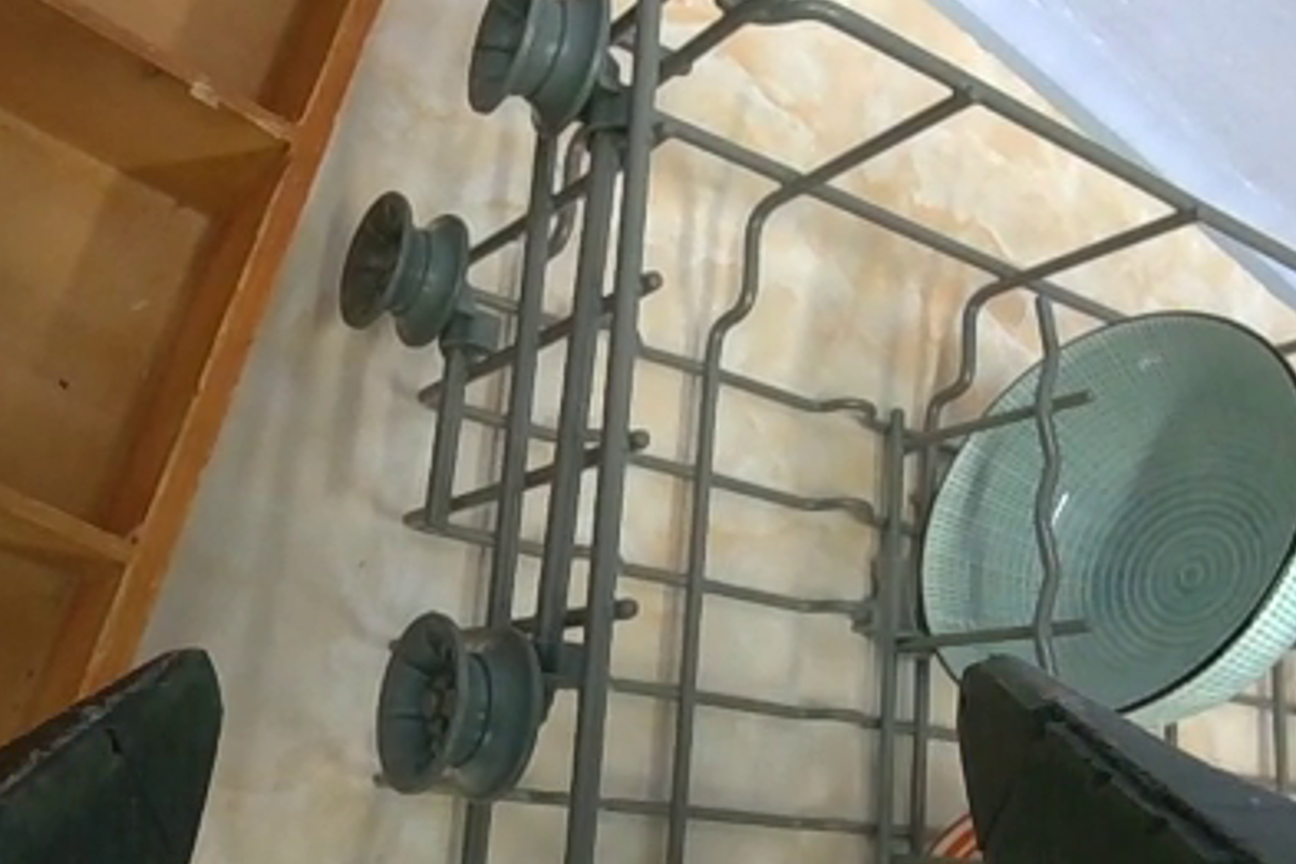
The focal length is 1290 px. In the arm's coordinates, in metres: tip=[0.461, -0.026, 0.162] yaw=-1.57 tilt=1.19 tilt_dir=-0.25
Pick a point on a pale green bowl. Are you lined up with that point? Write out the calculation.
Pale green bowl: pixel (1198, 496)
Spot straight below the gripper: (232, 758)
Error right in the image ≈ 0.224 m
Error up in the image ≈ 0.070 m
Image right, in the arm's axes = (cos(yaw), sin(yaw)) = (cos(-1.57), sin(-1.57)) = (0.001, -1.000)
Image up, in the arm's axes = (-sin(yaw), cos(yaw)) = (1.000, 0.001)
Move = error right · image right + error up · image up = 0.224 · (0.001, -1.000) + 0.070 · (1.000, 0.001) = (0.070, -0.224) m
Target = tip + move = (0.461, -0.026) + (0.070, -0.224) = (0.531, -0.250) m
Distance to move = √(0.070² + (-0.224)²) = 0.235 m
Lined up (within 0.02 m)? 0.235 ≥ 0.02, so no
